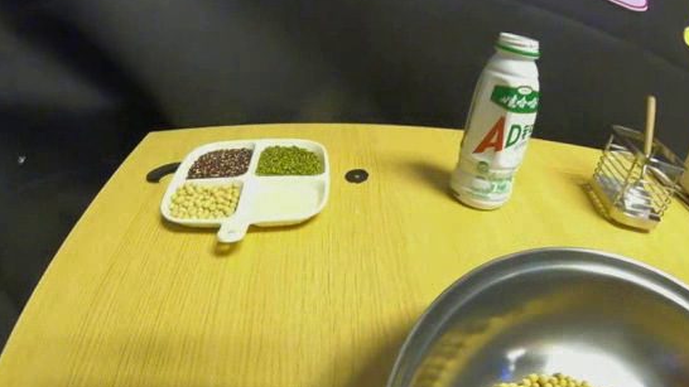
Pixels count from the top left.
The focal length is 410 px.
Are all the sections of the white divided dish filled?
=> No, the section at the lower right looks empty.
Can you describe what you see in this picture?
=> A light wooden table holds a white divided dish with different beans or grains, a white bottle with green and red lettering, a small wire holder, and a shiny metal bowl with yellow beans in it.
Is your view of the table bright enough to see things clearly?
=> Yes, the tabletop is well lit, though the image is a little soft.
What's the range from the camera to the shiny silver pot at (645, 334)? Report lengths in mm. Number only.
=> 211
